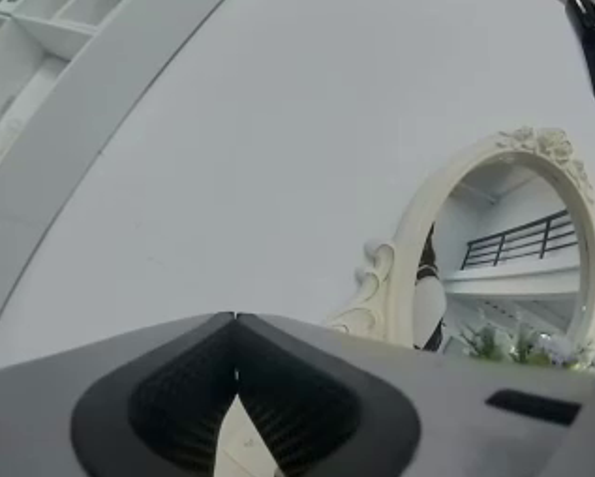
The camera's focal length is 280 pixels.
Need to know the nearer one: the point at (312, 164) or the point at (36, 94). Answer in a sentence.
Between the point at (312, 164) and the point at (36, 94), the one more in the foreground is the point at (312, 164).
What's the z-distance of the point at (92, 136) from the camera? Answer in a sentence.
Along the camera's viewing axis, the point at (92, 136) is 60.6 centimeters out.
Find out if the point at (83, 308) is farther than 90 centimeters from the camera
Answer yes or no.
no
What's the distance from my viewpoint to the point at (175, 17)? Answer in a sentence.
From where the picture was taken, the point at (175, 17) is about 61.1 centimeters away.
Camera distance of the point at (76, 235)? Answer in a sentence.
From the viewpoint of this photo, the point at (76, 235) is 62.2 centimeters away.
